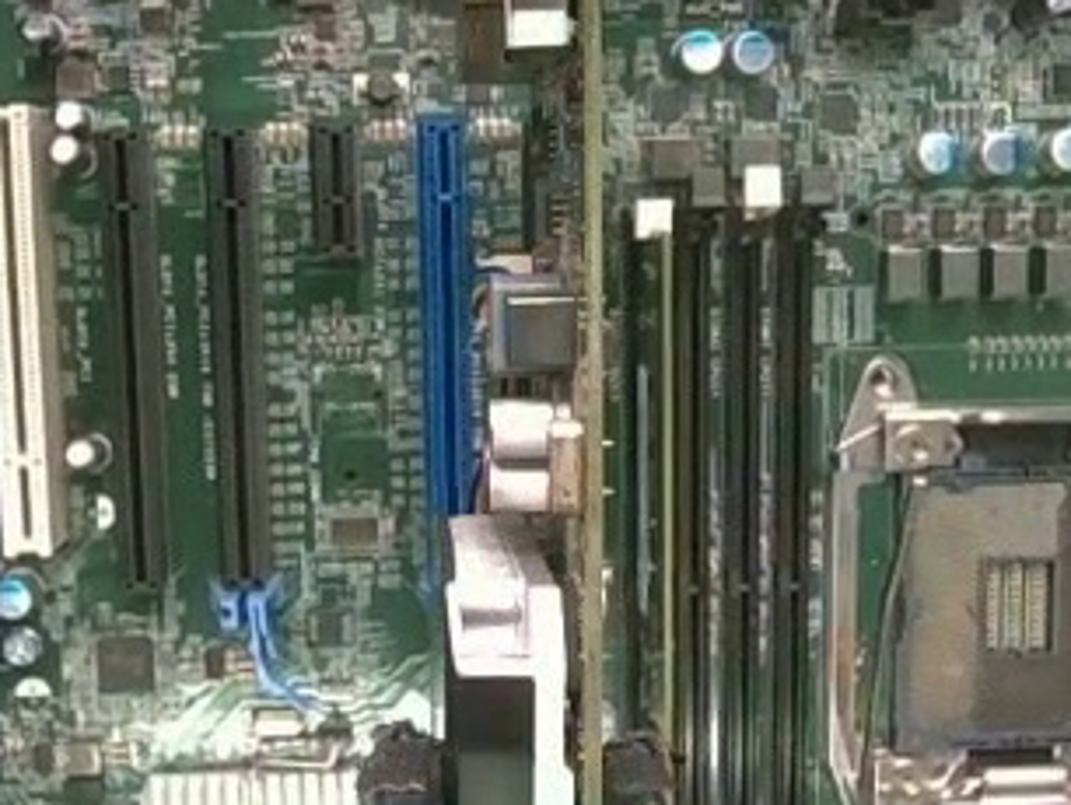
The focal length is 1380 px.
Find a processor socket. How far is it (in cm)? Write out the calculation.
Pixel: (1030, 610)
Opposite edges: (1014, 404), (1014, 792)
Size in pixels = 792 - 404 = 388 px
Actual size ~ 8.1 cm
Distance = focal length * actual size / size in pixels = 1380 * 8.1 / 388 = 28.8 cm
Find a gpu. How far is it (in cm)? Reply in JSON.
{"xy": [505, 663], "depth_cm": 13.2}
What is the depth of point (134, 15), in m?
0.267
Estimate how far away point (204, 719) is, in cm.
28.2
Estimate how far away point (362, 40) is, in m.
0.268
